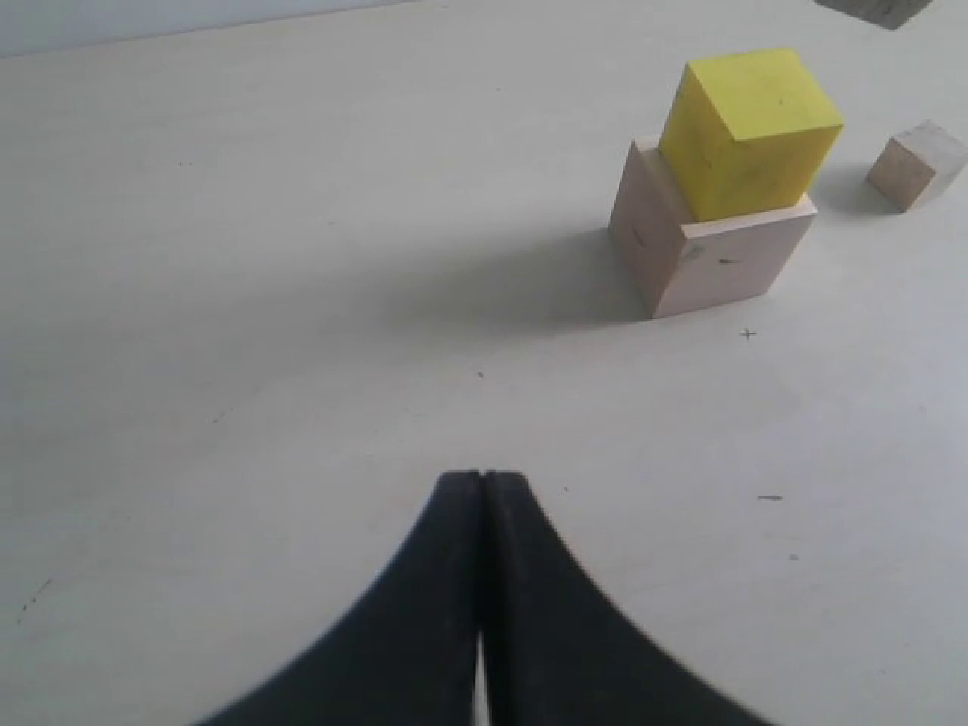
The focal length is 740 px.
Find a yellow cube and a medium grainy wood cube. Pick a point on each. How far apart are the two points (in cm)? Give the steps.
Yellow cube: at (750, 132), depth ≈ 36.1 cm
Medium grainy wood cube: at (923, 159), depth ≈ 49.9 cm
Offset across the image ≈ 16.4 cm
Depth offset = 49.9 - 36.1 = 13.8 cm
Distance = √(offset across the image² + depth offset²) = √(16.4² + 13.8²) = 21.4 cm
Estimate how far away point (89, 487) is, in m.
0.40
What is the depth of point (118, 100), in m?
0.56
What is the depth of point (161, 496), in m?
0.40
